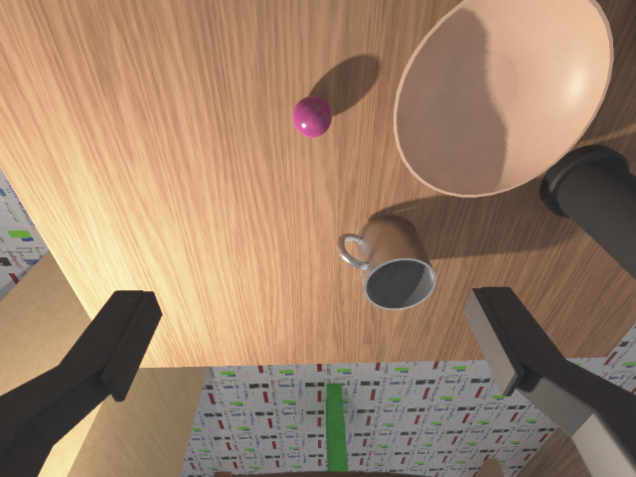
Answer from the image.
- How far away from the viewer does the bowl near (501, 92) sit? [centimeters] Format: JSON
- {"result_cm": 35.8}
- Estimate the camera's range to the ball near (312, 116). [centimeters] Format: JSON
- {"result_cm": 33.4}
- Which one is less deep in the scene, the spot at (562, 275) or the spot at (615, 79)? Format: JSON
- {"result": "spot at (615, 79)"}
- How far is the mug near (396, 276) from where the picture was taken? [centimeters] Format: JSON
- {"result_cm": 47.3}
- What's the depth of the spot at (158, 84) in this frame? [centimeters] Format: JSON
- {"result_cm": 35.0}
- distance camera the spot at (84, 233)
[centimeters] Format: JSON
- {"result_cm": 45.6}
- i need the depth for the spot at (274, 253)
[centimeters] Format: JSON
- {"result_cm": 48.4}
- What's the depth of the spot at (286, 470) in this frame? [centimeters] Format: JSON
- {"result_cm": 246.8}
